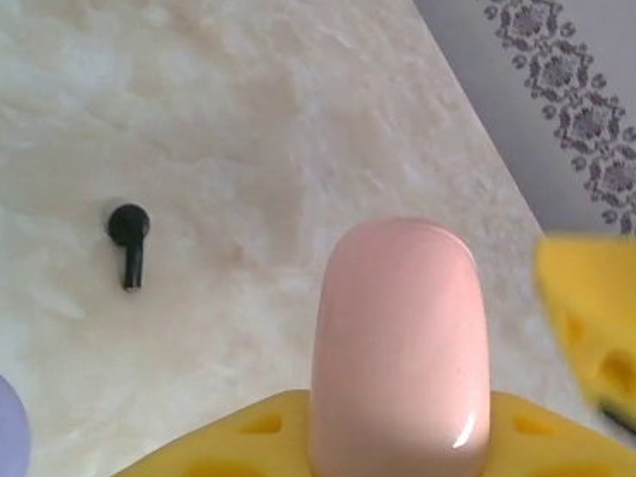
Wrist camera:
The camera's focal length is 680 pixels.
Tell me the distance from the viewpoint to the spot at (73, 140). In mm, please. 266 mm
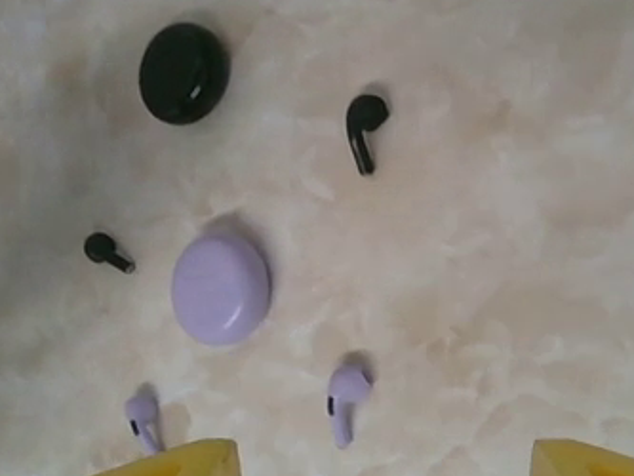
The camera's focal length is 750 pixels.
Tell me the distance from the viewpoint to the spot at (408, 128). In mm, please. 298 mm
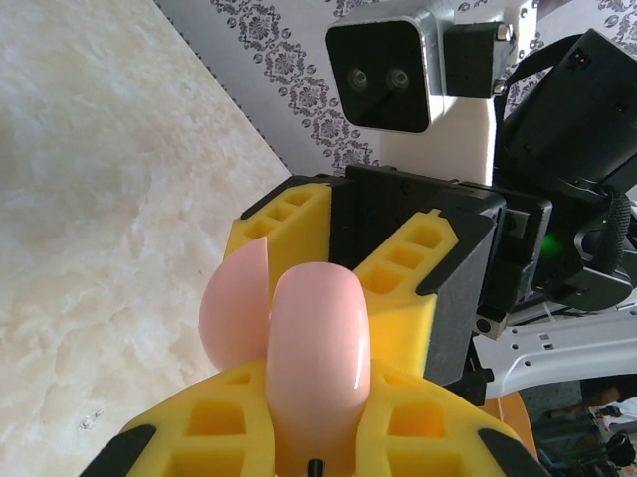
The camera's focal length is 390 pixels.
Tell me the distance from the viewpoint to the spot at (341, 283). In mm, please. 79 mm
